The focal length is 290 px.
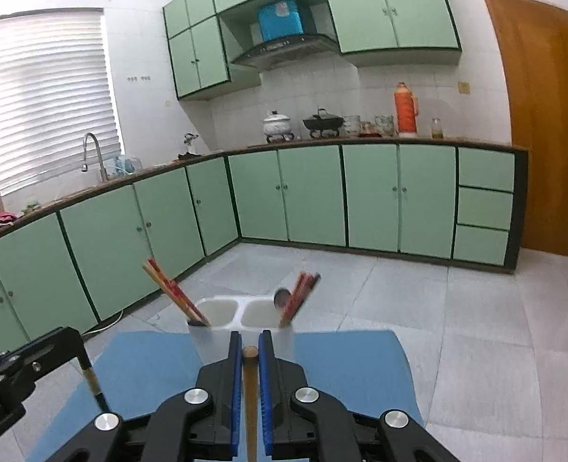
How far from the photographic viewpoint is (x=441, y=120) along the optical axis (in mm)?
1829

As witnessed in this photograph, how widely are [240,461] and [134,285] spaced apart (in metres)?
1.536

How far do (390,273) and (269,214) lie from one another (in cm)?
101.2

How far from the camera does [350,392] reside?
1.202ft

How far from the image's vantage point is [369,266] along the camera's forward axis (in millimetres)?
1797

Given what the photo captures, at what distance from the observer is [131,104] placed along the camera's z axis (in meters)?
1.982

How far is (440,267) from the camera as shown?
1665 mm

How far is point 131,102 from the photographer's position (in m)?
1.976

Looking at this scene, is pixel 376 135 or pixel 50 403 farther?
pixel 376 135

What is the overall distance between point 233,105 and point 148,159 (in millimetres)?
1021

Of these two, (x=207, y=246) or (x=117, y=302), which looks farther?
(x=207, y=246)

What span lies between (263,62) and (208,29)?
0.564 meters

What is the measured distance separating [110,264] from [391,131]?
185.5 cm

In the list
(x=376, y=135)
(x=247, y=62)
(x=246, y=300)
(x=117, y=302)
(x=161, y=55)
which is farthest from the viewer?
(x=161, y=55)

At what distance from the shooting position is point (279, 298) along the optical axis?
15.67 inches

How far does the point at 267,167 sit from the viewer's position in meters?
2.094

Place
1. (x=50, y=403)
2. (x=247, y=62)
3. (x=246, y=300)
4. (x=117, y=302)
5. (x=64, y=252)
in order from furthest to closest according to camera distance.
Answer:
(x=247, y=62)
(x=117, y=302)
(x=64, y=252)
(x=50, y=403)
(x=246, y=300)

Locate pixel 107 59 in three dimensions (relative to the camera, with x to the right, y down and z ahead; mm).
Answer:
(-1329, -1432, 1703)

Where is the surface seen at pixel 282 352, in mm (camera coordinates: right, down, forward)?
(1, 162, 367)

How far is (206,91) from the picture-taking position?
2278 mm

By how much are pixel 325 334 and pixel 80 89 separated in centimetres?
226.0

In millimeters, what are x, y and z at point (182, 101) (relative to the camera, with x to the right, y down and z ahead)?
(-912, -1252, 2444)

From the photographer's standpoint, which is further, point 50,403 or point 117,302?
point 117,302
